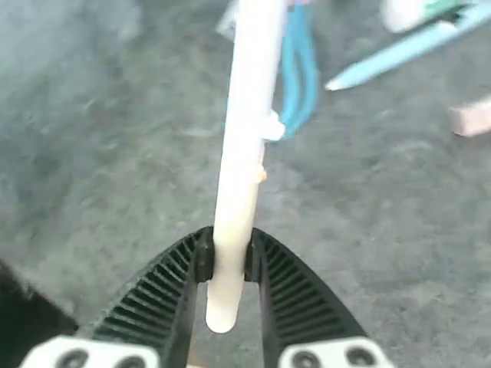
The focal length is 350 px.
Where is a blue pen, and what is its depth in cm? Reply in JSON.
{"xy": [399, 54], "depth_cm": 20.3}
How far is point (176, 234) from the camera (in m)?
0.236
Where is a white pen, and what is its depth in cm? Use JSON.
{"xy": [245, 138], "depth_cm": 11.4}
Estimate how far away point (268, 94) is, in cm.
11.1
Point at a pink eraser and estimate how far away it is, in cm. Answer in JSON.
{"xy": [472, 118], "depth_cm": 20.8}
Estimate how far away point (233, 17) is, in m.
0.197
